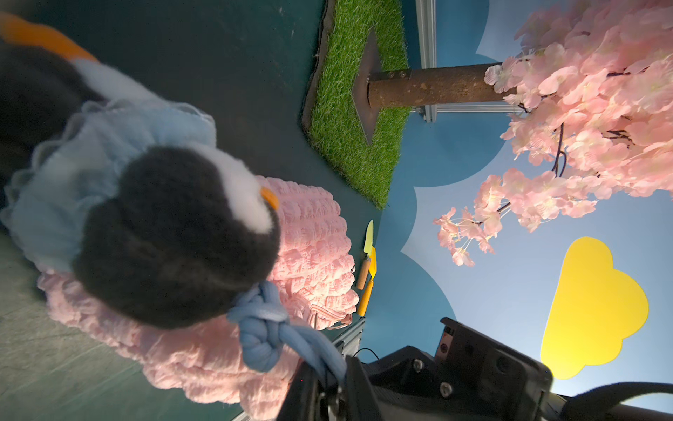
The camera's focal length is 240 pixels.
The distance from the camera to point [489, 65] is 33.9 centimetres.
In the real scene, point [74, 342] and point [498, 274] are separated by 83.6 centimetres, point to point.
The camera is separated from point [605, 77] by 25.8 centimetres.
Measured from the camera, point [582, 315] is 61.5 centimetres away.
